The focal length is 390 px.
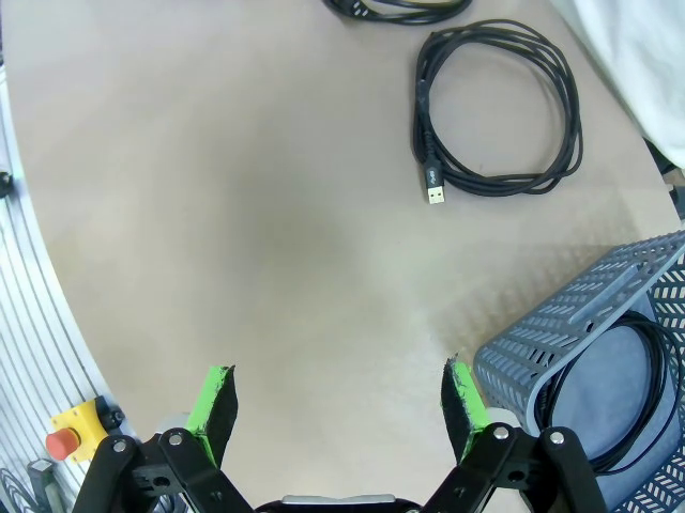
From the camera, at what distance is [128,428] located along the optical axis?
44.0 cm

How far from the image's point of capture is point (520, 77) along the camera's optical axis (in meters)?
0.314

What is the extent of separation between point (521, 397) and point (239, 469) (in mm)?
248

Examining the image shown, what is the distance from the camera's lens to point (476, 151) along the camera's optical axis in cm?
31.2

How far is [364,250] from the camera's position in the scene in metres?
0.309

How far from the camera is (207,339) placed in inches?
12.10

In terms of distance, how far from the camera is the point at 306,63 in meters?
0.313

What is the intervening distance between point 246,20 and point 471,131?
23.8 cm

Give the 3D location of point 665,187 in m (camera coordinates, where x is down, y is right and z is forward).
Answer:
(-0.086, 0.354, 0.312)

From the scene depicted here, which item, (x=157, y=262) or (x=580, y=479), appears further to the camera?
(x=157, y=262)

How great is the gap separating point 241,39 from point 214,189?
0.151 m

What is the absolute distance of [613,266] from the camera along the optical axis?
26.3 centimetres

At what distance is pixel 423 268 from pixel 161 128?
0.263 meters

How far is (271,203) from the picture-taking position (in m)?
0.310

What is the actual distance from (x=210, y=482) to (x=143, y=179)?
30.7 centimetres

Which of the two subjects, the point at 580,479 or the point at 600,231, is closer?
the point at 580,479

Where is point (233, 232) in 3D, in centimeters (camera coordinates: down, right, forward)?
(-2.8, -8.9, 30.9)

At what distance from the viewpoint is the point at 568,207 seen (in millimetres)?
311

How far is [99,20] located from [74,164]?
0.180m

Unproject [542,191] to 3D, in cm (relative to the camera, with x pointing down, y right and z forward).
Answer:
(-6.6, 17.7, 30.7)
